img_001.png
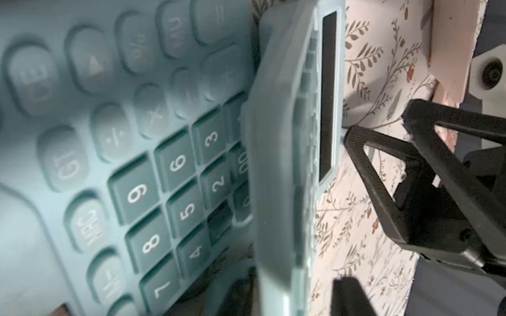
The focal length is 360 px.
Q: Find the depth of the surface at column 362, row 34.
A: 23.1 cm
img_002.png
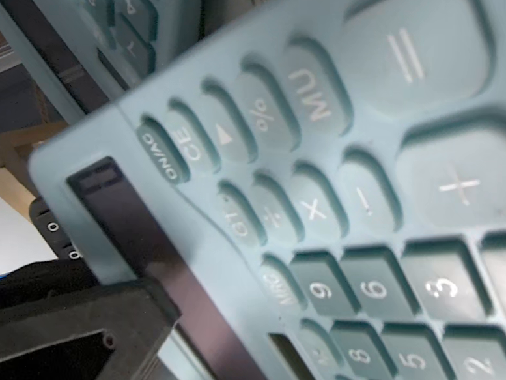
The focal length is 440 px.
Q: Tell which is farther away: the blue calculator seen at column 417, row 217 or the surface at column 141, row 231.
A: The surface at column 141, row 231
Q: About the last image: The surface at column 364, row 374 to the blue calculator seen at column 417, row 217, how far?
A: 5.9 cm
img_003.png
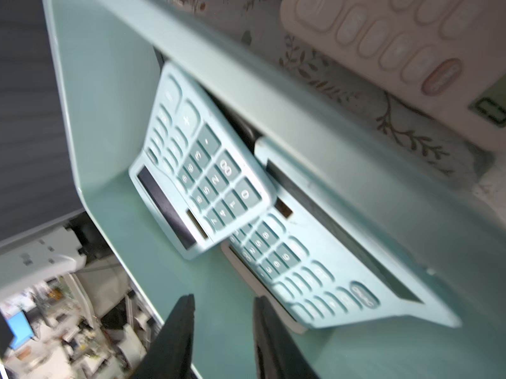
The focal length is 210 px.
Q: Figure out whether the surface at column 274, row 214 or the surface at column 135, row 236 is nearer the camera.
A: The surface at column 274, row 214
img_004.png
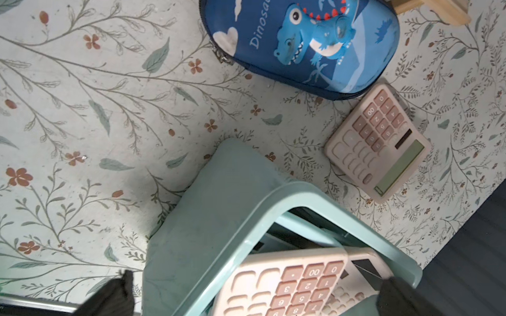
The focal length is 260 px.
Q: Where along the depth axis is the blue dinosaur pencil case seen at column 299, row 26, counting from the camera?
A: 23.4 cm
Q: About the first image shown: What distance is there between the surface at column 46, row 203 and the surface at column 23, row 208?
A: 0.5 cm
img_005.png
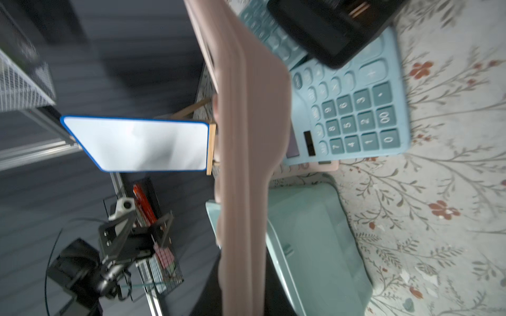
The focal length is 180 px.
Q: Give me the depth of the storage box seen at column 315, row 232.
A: 22.2 cm
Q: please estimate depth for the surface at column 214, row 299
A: 6.0 cm
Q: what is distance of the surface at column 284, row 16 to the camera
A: 19.3 cm
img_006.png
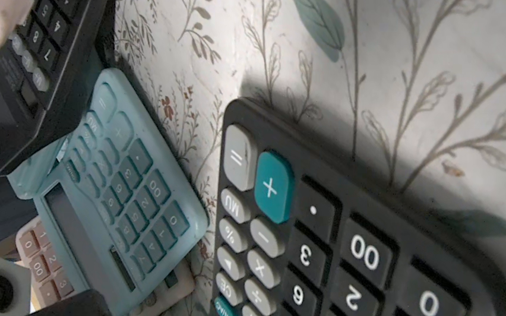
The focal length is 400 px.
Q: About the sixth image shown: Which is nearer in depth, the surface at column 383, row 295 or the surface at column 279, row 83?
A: The surface at column 383, row 295
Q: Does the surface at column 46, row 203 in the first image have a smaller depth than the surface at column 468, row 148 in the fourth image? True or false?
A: True
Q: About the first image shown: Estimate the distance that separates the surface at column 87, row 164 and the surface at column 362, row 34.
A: 19.2 cm
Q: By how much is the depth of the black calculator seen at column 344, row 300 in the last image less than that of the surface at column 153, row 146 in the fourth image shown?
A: 14.7 cm
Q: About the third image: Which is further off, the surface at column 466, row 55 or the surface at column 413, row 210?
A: The surface at column 466, row 55
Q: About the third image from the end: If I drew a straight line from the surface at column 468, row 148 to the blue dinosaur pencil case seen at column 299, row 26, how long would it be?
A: 50.9 cm
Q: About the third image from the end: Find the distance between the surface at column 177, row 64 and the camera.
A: 24.5 cm
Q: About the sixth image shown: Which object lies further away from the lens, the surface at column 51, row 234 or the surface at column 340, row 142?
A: The surface at column 51, row 234
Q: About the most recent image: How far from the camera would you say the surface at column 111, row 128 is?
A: 28.9 cm
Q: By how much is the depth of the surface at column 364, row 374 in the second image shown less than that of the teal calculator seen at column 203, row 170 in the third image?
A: 4.4 cm
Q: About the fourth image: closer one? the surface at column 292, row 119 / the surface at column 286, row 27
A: The surface at column 286, row 27
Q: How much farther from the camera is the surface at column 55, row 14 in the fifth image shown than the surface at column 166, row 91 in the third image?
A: 16.9 cm
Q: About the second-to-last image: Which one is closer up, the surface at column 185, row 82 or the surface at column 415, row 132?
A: The surface at column 415, row 132
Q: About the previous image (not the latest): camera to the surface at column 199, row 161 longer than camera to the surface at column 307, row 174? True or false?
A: True
